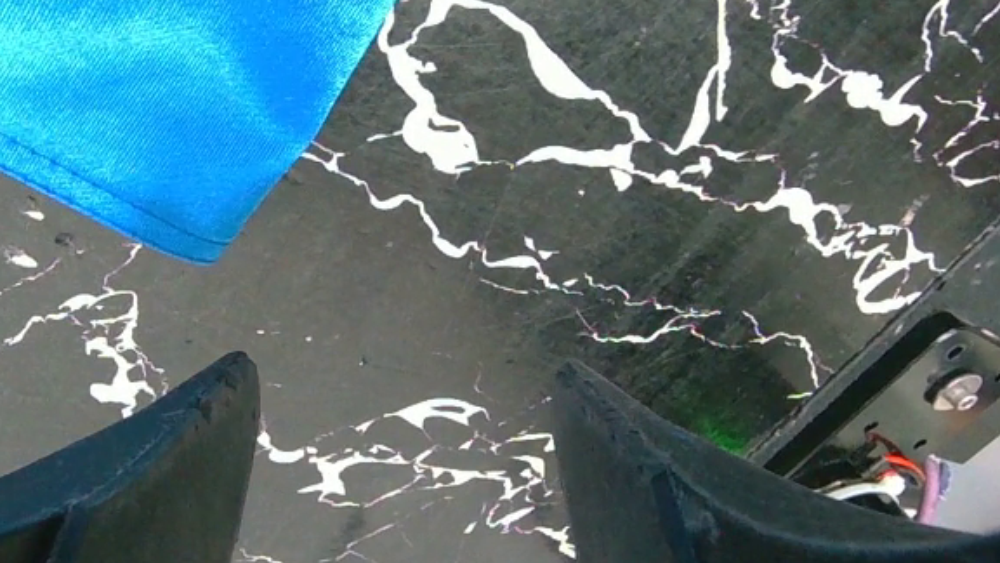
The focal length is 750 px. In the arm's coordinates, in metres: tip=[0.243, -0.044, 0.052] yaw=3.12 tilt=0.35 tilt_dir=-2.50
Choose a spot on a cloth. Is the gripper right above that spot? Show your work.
Cloth: at (103, 11)
Where the gripper would land: (359, 257)
Gap right in the image ≈ -0.042 m
Gap up in the image ≈ 0.063 m
Image right, in the arm's axes = (cos(yaw), sin(yaw)) = (cos(3.12), sin(3.12)) = (-1.000, 0.022)
Image up, in the arm's axes = (-sin(yaw), cos(yaw)) = (-0.022, -1.000)
Move = gap right · image right + gap up · image up = -0.042 · (-1.000, 0.022) + 0.063 · (-0.022, -1.000) = (0.041, -0.064) m
New position = tip + move = (0.243, -0.044) + (0.041, -0.064) = (0.284, -0.108) m
Length of the move = √(0.041² + (-0.064)²) = 0.076 m
Lined up (within 0.02 m)? 0.076 ≥ 0.02, so no
